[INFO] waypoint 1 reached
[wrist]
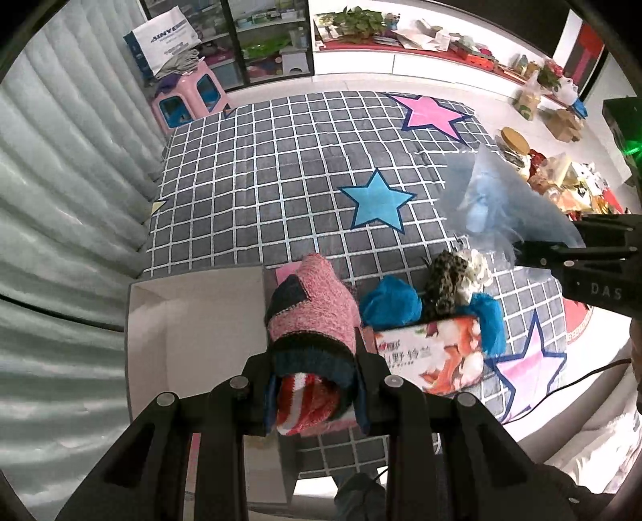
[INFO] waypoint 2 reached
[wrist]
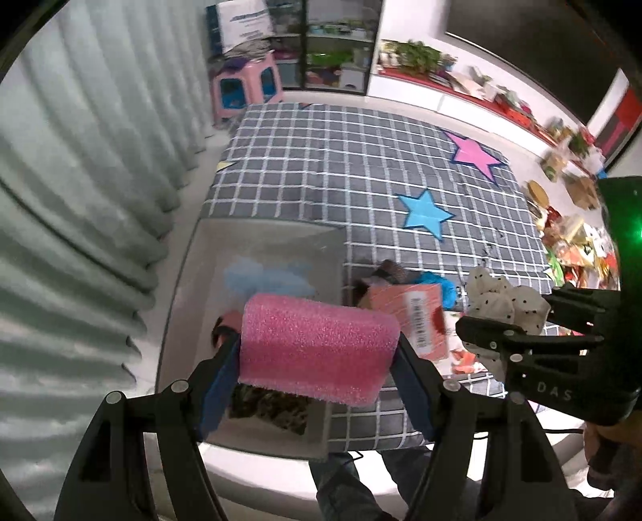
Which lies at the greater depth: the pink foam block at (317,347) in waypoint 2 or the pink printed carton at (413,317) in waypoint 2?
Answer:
the pink printed carton
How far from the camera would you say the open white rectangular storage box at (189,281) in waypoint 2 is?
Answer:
0.297m
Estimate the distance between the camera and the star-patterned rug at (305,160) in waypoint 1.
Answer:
0.427m
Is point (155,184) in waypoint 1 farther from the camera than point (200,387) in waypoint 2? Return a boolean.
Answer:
true
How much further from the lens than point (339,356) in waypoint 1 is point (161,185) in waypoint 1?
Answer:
0.348m
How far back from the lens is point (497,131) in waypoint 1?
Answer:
0.507m
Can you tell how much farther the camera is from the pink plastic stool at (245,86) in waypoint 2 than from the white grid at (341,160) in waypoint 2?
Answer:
0.522m
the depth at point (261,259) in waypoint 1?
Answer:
0.367m
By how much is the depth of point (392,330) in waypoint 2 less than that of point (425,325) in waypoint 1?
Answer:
0.170m
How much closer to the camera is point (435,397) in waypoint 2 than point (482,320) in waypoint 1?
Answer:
0.206m
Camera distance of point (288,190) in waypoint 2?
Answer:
0.443m
